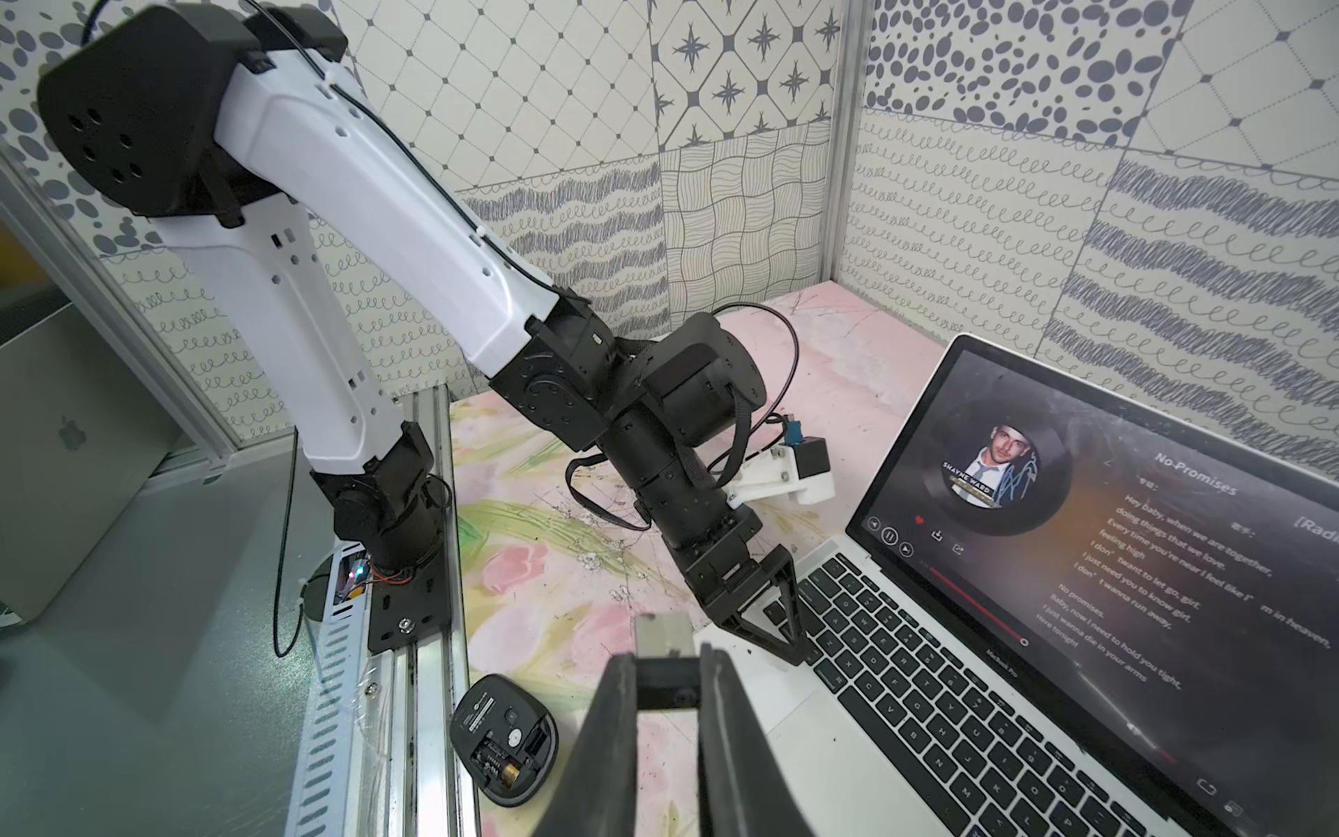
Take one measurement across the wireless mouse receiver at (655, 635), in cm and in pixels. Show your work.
Actual size ~ 1.2 cm
Opposite edges: (635, 636), (693, 634)
Size in pixels = sqrt((693 - 635)**2 + (636 - 634)**2) = 58 px
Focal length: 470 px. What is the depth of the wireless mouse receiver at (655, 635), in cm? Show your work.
Depth = focal length * actual size / size in pixels = 470 * 1.2 / 58 = 9.7 cm
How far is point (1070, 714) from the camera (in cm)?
32.7
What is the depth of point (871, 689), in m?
0.361
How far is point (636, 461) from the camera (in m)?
0.332
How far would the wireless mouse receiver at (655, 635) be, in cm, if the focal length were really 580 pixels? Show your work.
Depth = focal length * actual size / size in pixels = 580 * 1.2 / 58 = 12.0 cm
